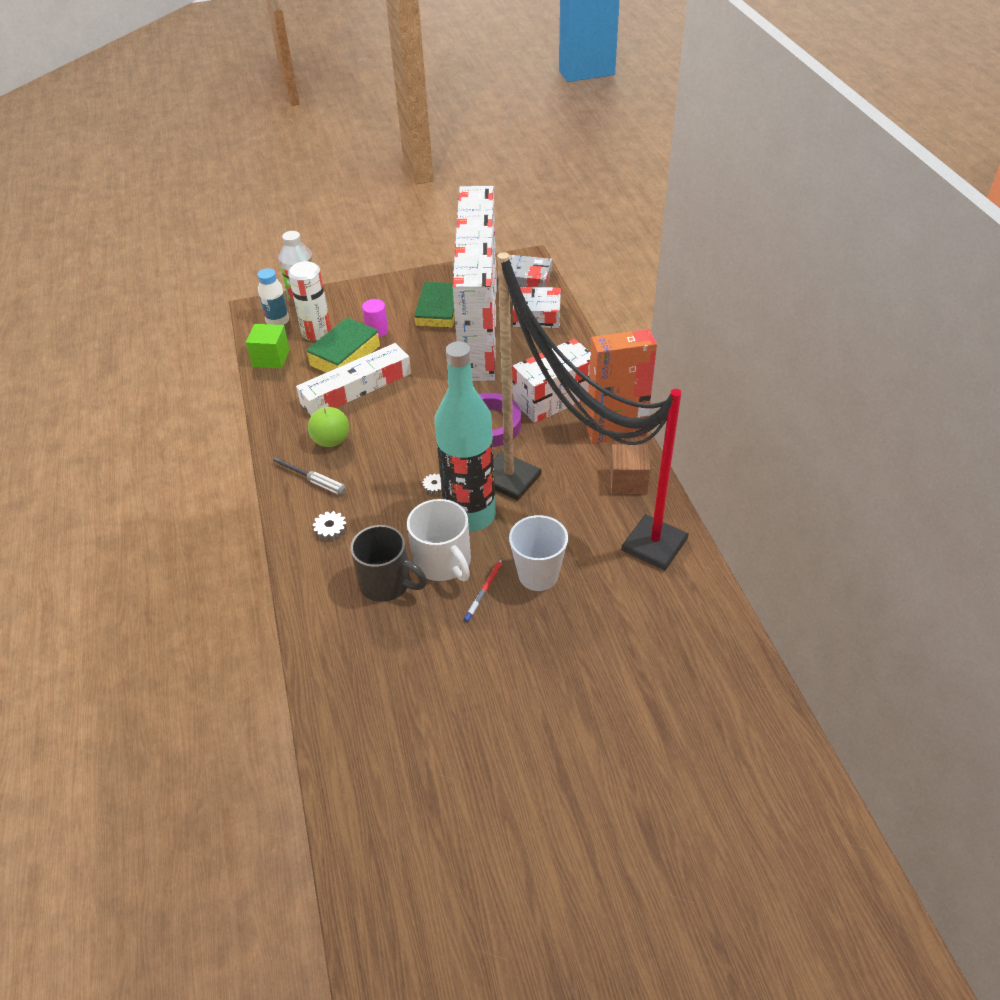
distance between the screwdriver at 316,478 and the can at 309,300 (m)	0.36
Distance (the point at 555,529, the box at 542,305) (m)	0.55
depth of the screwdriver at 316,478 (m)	1.44
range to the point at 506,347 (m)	1.26
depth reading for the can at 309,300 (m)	1.63
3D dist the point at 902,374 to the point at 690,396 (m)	0.74
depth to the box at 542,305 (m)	1.69
